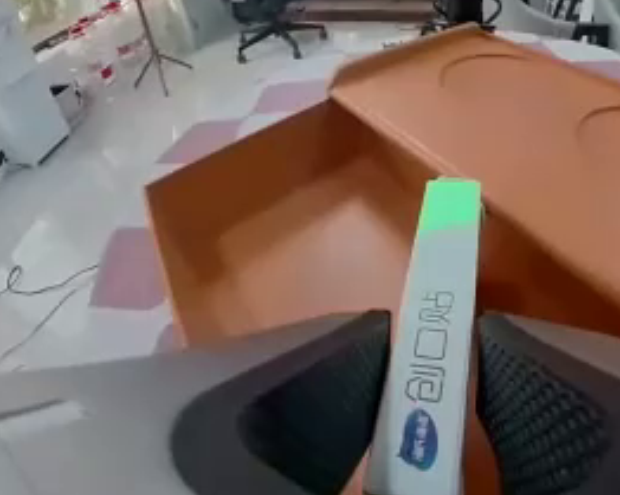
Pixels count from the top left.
depth check: the point at (166, 119) vs the point at (465, 150), which is farther Answer: the point at (166, 119)
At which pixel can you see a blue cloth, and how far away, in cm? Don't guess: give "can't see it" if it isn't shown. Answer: can't see it
Find the orange container and give the pixel. Don't guess: give "can't see it" if it isn't shown. Answer: (259, 247)
Point to the small package, then give the depth in cm. Don't guess: give "can't see it" if it isn't shown. Answer: (431, 304), 10.6 cm
